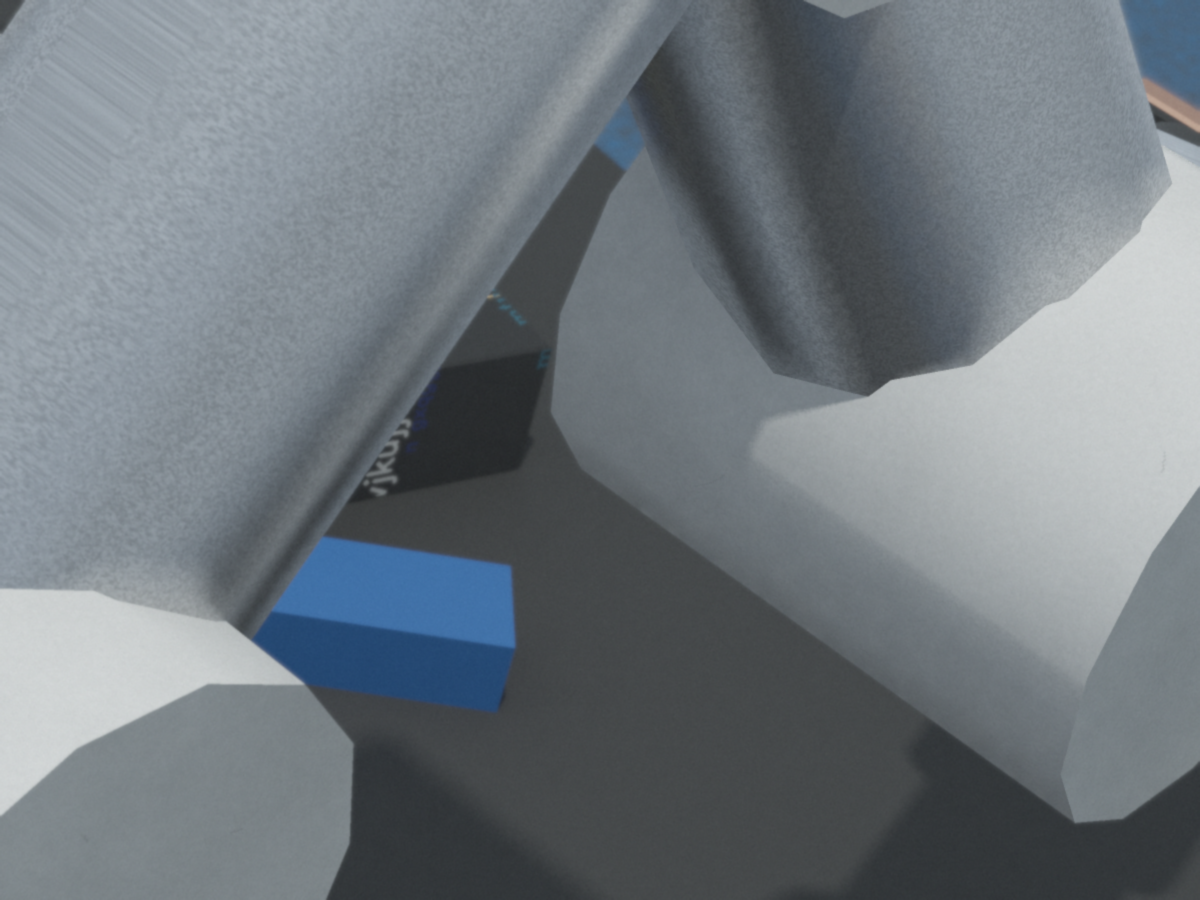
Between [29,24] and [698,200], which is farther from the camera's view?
[698,200]

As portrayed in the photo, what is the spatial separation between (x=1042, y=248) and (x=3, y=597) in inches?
5.67

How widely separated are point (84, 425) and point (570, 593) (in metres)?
0.421

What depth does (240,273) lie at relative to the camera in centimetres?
37.5

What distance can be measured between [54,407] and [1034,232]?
0.435 ft

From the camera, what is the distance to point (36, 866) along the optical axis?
363 millimetres

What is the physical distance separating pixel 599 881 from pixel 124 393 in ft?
1.157

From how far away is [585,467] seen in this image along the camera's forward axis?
1.634 ft

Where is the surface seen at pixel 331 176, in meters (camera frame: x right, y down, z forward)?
(-0.031, -0.031, 0.375)

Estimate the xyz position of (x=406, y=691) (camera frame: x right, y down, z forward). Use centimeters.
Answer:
(-4.4, 5.4, 74.1)

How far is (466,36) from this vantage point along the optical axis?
0.376 metres

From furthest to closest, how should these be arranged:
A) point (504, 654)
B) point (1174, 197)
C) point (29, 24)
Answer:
point (504, 654)
point (1174, 197)
point (29, 24)

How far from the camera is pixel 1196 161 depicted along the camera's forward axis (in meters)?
0.520

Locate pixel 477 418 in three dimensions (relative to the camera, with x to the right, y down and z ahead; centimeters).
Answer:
(-3.0, -0.8, 80.6)

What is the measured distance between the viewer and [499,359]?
79.7cm

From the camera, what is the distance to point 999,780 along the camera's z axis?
0.770 meters

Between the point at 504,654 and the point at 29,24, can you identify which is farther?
the point at 504,654

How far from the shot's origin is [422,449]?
0.801 meters

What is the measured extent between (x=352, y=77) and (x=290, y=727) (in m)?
0.077

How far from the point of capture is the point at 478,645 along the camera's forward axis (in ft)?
2.410

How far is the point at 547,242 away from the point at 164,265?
0.550 metres

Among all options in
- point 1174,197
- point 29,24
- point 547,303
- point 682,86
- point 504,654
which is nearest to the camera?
point 29,24
